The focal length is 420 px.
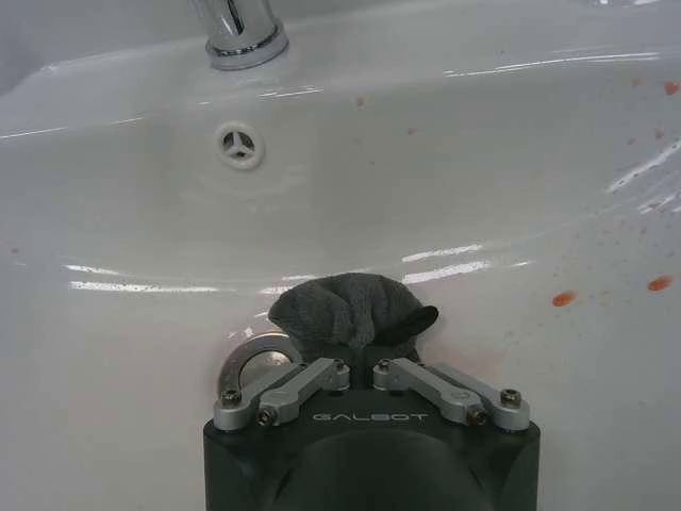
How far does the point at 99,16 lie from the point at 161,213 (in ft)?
0.48

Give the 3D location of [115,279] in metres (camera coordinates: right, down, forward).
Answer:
(-0.154, 0.014, 0.288)

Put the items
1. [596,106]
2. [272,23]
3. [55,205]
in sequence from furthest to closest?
[55,205] → [272,23] → [596,106]

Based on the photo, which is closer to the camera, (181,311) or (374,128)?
(374,128)

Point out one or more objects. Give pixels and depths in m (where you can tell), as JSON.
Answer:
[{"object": "small black towel", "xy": [350, 312]}, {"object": "drain", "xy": [256, 357], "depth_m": 0.261}]

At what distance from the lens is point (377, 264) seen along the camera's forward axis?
0.854 ft

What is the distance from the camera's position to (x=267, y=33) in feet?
0.76

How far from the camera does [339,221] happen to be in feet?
0.83

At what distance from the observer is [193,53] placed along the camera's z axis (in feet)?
0.85

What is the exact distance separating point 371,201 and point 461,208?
0.170 feet

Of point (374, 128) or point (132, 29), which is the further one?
point (132, 29)

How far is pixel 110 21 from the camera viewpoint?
0.28 meters

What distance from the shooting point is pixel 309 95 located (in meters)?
0.21

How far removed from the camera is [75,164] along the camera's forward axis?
0.829 feet

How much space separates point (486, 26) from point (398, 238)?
0.12 meters

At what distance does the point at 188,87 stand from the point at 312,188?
0.292 ft

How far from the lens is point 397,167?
231mm

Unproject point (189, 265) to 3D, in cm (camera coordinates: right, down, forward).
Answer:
(-9.8, 0.4, 27.9)
